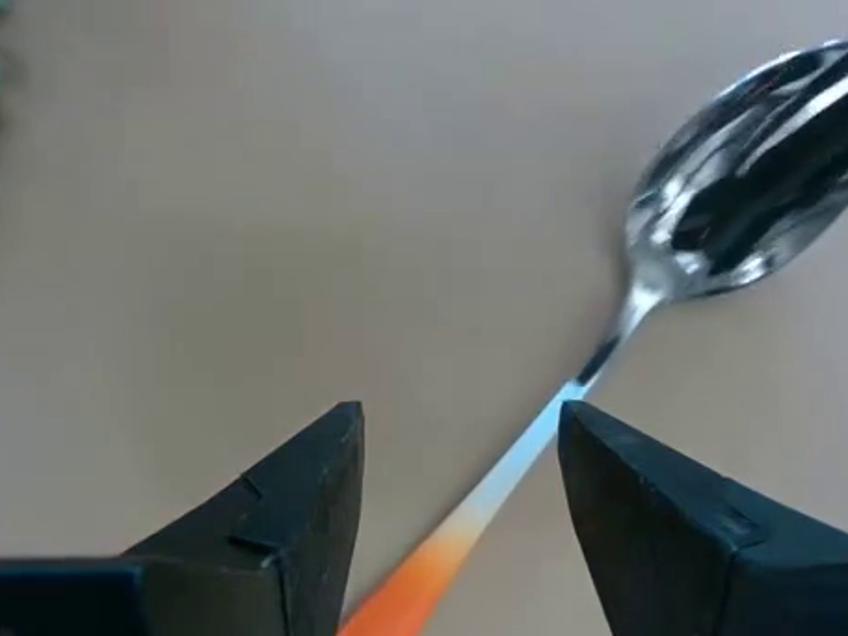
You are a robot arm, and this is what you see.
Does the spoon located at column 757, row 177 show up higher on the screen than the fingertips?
yes
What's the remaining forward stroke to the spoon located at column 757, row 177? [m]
0.029
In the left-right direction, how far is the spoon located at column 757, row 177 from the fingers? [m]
right 0.057
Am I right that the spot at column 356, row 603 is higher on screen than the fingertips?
no
